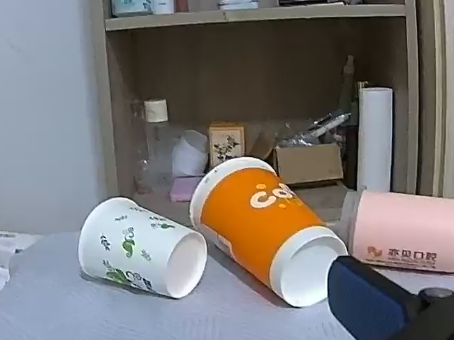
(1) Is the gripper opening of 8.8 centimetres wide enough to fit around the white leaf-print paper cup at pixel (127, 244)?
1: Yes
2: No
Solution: 1
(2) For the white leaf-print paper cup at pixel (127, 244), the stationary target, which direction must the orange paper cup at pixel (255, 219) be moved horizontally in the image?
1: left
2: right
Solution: 1
